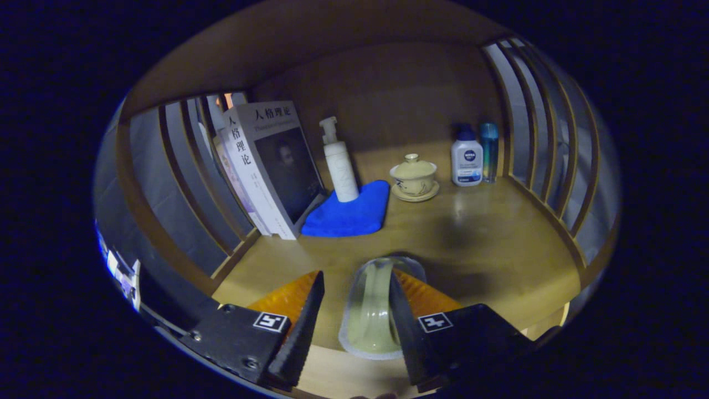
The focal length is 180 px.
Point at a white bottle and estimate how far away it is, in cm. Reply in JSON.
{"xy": [466, 148], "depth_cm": 26.3}
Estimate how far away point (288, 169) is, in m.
0.285
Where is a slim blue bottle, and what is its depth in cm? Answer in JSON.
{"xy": [488, 129], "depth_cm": 23.5}
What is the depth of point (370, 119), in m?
0.301
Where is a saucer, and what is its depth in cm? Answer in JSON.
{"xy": [400, 194], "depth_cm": 30.9}
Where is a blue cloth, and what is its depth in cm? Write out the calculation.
Position in the image: (340, 219)
Edges: (305, 223), (386, 203)
Size in the image = √((386 - 305)² + (223 - 203)²) = 83 px
Physical size ≈ 13.8 cm
Distance from the camera = focal length × physical size / size in the image = 180 × 13.8 / 83 = 29.9 cm
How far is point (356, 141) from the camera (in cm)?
33.2
